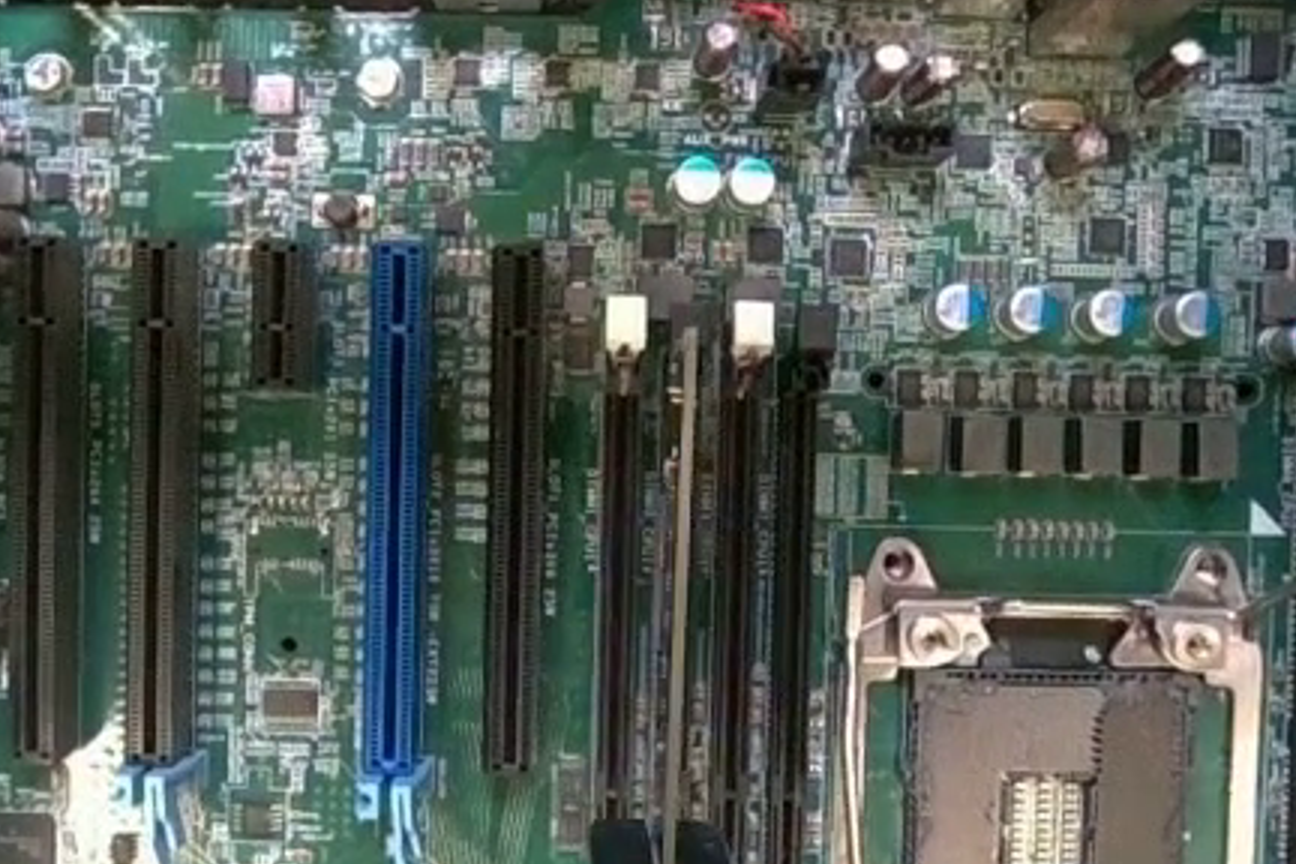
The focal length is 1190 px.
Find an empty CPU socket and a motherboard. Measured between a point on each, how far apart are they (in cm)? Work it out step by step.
Empty CPU socket: pixel (1045, 820), depth ≈ 20.9 cm
Motherboard: pixel (298, 631), depth ≈ 21.0 cm
Offset in the image plane ≈ 13.7 cm
Depth offset = 21.0 - 20.9 = 0.1 cm
Straight-line distance = √(offset in the image plane² + depth offset²) = √(13.7² + 0.1²) = 13.7 cm
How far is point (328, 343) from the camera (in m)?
0.209
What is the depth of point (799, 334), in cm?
19.1
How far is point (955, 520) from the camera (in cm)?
20.9
